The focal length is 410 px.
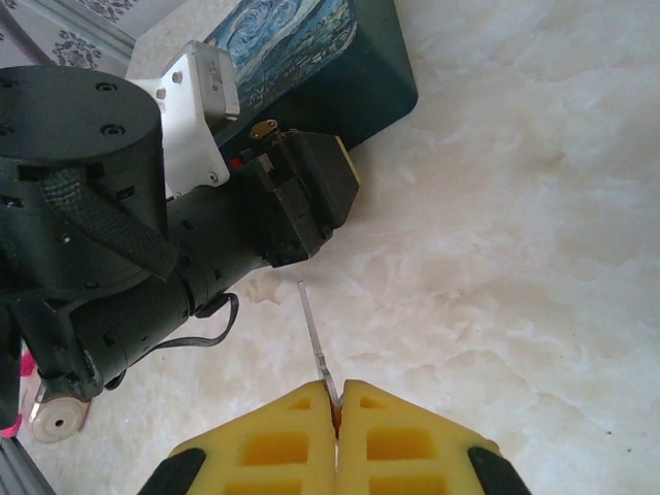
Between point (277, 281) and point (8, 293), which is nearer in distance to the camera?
point (8, 293)

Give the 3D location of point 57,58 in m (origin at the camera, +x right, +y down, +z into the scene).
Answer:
(-0.483, -0.343, 0.710)

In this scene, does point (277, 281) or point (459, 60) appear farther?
point (277, 281)

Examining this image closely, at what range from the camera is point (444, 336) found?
0.724 ft

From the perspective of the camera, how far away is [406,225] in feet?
0.84

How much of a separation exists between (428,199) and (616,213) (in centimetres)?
9.8

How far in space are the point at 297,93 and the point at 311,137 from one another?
0.03 m

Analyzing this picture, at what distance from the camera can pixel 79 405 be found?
47.1 cm

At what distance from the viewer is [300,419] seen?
0.07 meters

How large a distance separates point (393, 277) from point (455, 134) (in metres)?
0.10

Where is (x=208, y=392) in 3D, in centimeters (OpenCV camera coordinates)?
(-10.3, 11.9, 34.1)

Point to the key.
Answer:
(315, 334)

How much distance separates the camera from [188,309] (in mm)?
192

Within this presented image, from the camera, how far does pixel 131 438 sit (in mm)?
402

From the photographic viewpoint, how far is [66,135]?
11.4cm

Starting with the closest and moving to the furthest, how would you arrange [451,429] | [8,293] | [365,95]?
[451,429]
[8,293]
[365,95]

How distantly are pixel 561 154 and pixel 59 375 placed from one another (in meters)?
0.25

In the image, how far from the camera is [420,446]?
0.07 metres
